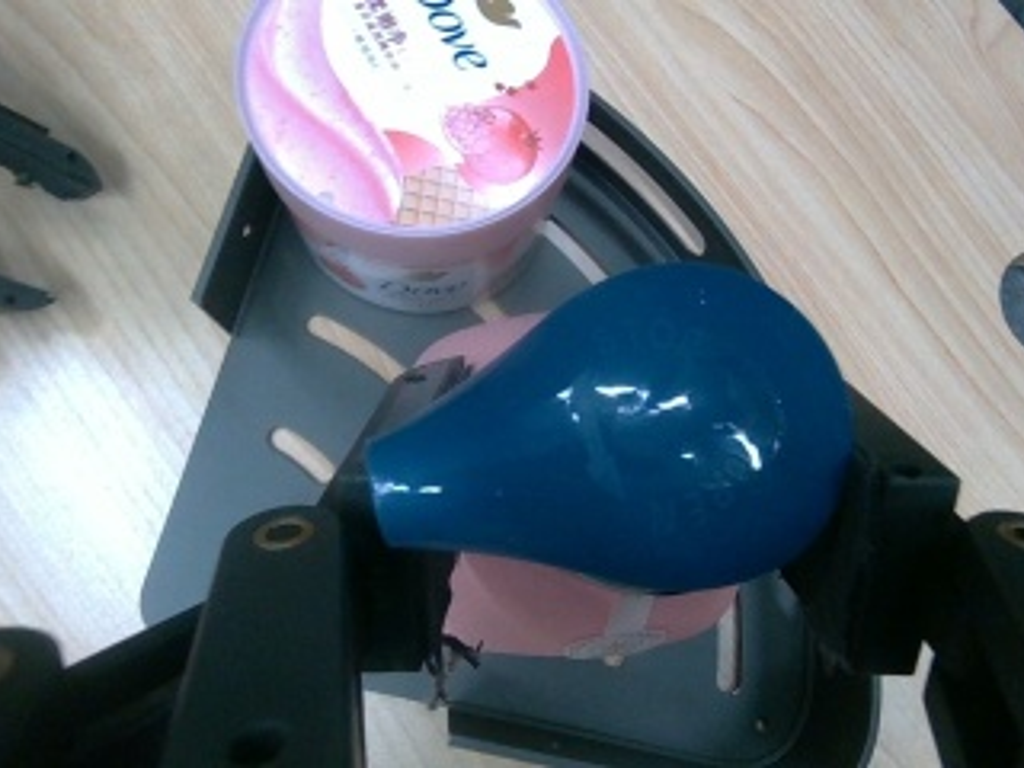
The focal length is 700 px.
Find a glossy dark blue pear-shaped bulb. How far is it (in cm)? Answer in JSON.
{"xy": [632, 459], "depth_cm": 7.2}
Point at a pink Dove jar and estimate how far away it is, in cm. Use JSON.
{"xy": [414, 97], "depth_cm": 18.7}
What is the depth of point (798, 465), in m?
0.075
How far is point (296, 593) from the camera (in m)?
0.062
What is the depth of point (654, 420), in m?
0.072
